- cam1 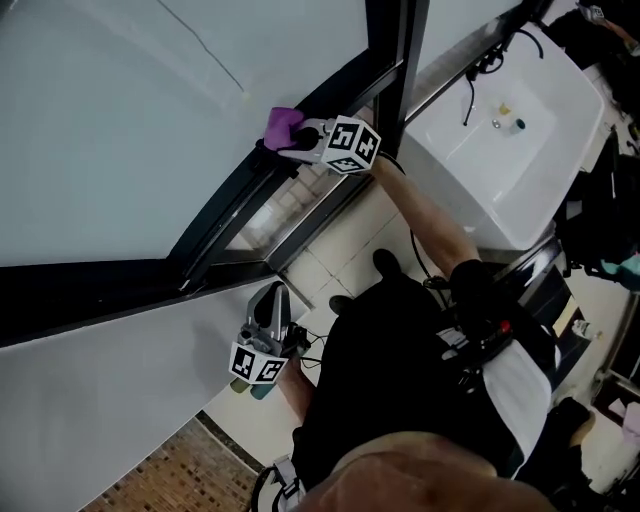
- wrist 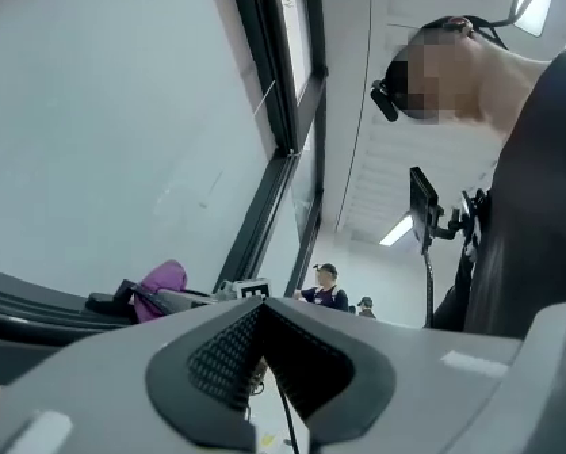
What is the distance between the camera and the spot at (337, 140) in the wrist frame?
around 196.5 centimeters

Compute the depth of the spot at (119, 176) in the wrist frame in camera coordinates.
around 27.2 centimeters

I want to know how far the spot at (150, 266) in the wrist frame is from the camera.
around 39.6 centimeters

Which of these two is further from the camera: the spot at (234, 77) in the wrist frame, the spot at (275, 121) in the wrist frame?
the spot at (275, 121) in the wrist frame

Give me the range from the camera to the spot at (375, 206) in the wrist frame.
around 282.5 centimeters

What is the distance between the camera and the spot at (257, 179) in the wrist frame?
around 81.4 centimeters

